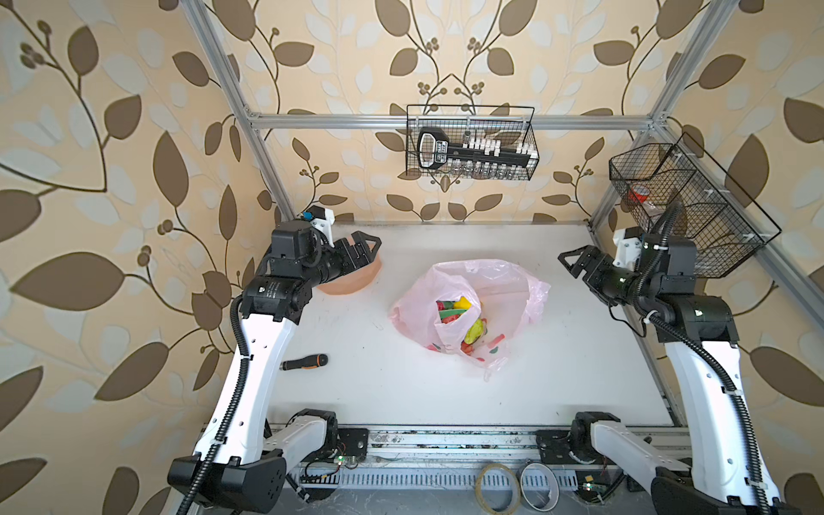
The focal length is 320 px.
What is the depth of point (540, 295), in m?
0.680
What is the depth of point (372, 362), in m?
1.211
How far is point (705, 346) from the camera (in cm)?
40.2
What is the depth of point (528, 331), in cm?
93.7
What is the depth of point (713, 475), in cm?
37.4
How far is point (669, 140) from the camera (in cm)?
85.2
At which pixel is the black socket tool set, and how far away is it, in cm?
(507, 162), 86.6 cm
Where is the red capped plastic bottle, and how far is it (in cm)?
(641, 192), 89.3 cm
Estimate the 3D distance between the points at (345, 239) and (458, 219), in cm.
73.0
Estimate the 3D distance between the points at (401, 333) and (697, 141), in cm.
89.8
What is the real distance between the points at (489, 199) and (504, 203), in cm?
6.0
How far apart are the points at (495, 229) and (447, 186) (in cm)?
26.3
